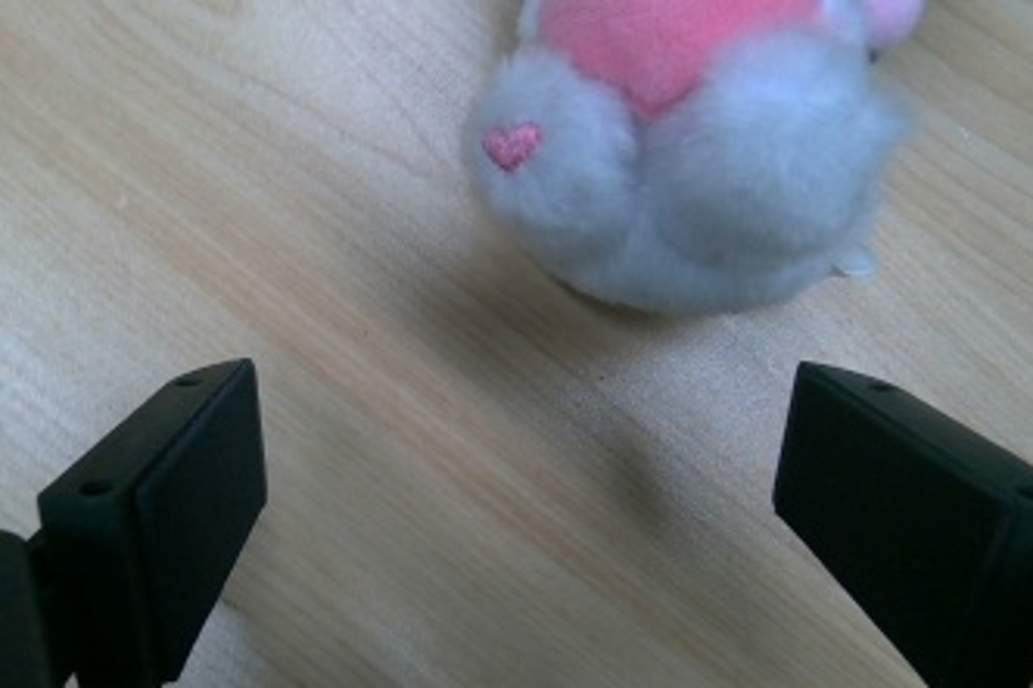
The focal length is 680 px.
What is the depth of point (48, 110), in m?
0.116
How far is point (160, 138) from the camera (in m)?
0.118
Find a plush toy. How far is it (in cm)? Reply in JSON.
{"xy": [698, 147], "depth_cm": 7.2}
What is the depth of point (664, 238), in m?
0.082
